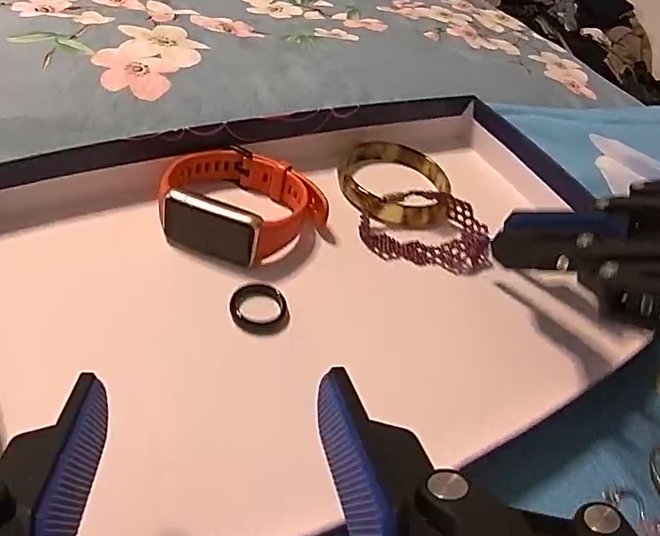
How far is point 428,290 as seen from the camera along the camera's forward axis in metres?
0.240

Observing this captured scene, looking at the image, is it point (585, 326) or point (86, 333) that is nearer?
point (86, 333)

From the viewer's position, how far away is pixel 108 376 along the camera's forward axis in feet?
0.581

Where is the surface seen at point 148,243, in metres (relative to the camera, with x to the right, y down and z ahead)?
(-0.078, -0.011, 0.225)

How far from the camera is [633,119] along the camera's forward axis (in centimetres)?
45.0

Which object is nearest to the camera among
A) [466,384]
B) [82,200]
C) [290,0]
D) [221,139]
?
[466,384]

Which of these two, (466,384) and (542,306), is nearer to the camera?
(466,384)

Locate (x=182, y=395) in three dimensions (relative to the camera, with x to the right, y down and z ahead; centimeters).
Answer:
(-5.0, 4.4, 17.9)

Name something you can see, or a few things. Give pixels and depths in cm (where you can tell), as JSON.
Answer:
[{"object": "orange smartwatch", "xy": [236, 215], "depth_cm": 21.2}, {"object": "shallow white-lined box", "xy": [117, 365], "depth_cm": 18.1}, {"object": "tortoiseshell bangle", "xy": [392, 181]}, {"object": "black ring", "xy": [258, 309]}, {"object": "purple beaded bracelet", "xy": [426, 241]}]

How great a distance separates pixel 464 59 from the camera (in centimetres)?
67.4

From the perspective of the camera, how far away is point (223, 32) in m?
0.561

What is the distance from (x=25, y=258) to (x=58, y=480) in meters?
0.159

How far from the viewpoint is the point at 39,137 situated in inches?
14.53

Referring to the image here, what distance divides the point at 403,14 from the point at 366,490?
0.846 meters

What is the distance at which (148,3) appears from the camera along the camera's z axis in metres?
0.647

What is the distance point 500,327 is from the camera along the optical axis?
0.762 feet

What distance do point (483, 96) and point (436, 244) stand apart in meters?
0.404
